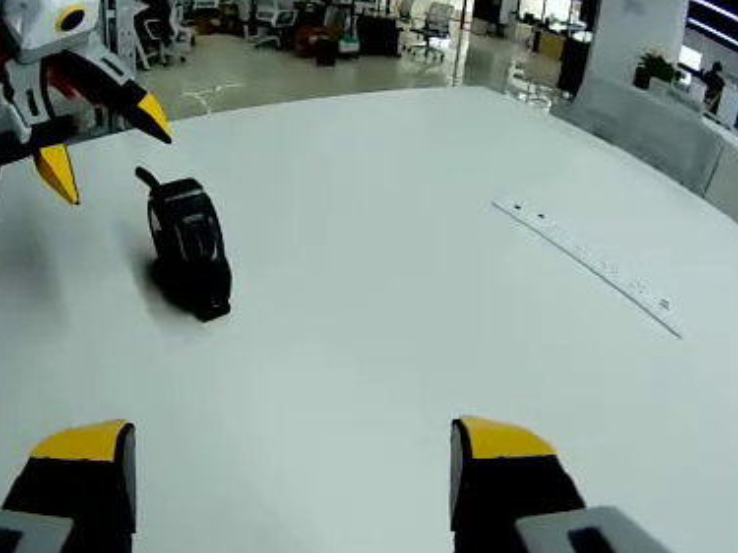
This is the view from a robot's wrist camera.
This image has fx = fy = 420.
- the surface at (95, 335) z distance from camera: 26 cm.
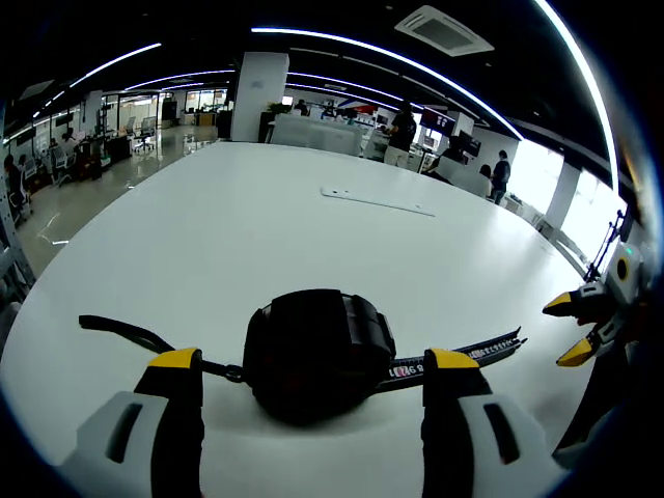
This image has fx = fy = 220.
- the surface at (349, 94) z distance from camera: 505 cm.
